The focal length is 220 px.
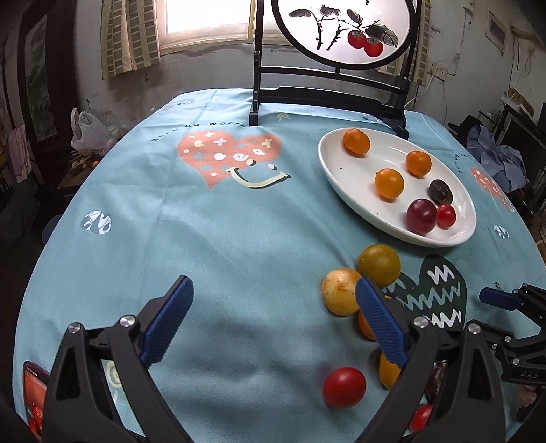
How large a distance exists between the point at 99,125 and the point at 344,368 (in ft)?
3.883

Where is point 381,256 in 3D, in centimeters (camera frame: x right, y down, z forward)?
(9.0, 2.9, 16.1)

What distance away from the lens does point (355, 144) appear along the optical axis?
28.7 cm

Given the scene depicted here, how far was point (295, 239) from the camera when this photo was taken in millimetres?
204

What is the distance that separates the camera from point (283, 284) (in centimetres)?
17.3

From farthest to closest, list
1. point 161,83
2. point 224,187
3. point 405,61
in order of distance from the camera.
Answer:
point 161,83
point 405,61
point 224,187

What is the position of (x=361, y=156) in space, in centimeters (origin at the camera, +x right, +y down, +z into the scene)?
(14.1, -10.3, 31.2)

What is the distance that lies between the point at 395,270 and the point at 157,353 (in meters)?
0.178

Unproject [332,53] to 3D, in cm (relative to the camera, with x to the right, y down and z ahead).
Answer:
(12.5, -35.1, 33.4)

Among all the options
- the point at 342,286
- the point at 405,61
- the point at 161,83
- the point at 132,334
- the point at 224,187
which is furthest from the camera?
the point at 161,83

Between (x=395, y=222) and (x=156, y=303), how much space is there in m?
0.239

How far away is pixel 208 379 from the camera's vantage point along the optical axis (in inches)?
4.63

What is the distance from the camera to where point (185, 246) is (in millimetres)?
188

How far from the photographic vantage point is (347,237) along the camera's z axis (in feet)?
0.684

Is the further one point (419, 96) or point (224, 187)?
point (419, 96)

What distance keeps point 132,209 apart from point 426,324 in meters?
0.274

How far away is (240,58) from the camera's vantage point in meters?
0.796

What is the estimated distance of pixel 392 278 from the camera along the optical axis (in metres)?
0.160

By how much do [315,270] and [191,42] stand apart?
1128mm

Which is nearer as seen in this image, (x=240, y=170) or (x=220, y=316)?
(x=220, y=316)

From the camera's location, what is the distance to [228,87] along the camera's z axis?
2.965ft

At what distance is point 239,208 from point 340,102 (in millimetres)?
367

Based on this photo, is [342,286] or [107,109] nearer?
[342,286]
